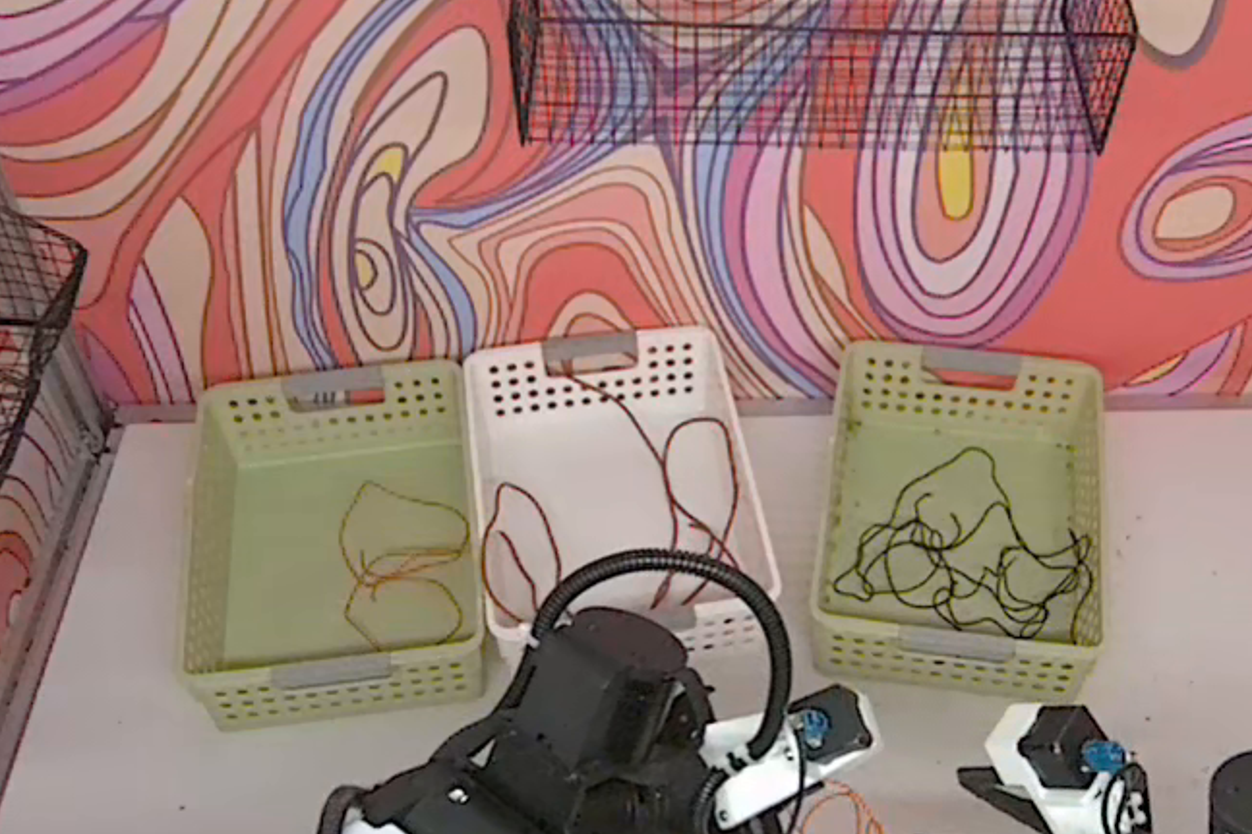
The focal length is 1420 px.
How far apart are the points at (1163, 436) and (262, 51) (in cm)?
80.1
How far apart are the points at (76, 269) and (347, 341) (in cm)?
34.7
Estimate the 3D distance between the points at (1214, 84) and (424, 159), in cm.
59.8
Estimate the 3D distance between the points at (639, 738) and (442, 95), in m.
0.611
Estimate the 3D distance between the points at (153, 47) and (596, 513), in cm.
47.5
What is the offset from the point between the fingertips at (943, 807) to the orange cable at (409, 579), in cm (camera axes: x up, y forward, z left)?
11.9, 31.5, 36.1
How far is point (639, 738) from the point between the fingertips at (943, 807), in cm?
21.7
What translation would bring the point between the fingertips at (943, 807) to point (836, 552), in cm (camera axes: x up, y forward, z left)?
13.9, 34.9, 2.7
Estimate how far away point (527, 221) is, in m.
1.144
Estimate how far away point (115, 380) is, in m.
1.240
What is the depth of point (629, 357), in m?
1.211
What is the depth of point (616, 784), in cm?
67.7
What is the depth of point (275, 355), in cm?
123.4
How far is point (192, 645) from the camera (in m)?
0.984
